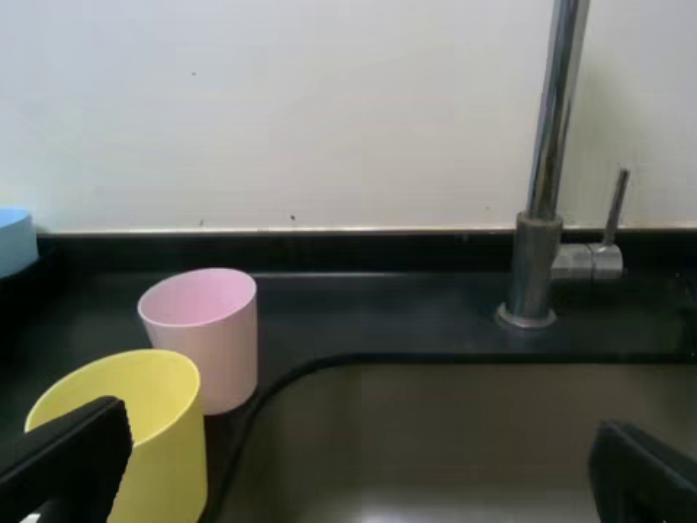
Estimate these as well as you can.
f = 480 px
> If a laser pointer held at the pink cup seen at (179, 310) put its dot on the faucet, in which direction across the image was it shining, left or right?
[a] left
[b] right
b
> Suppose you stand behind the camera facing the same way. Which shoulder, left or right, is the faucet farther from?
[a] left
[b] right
a
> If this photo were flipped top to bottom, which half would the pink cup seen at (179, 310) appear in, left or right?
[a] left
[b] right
a
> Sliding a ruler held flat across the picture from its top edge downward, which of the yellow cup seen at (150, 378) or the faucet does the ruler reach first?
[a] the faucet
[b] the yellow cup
a
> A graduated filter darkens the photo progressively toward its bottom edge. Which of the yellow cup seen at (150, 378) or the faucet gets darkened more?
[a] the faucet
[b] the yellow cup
b
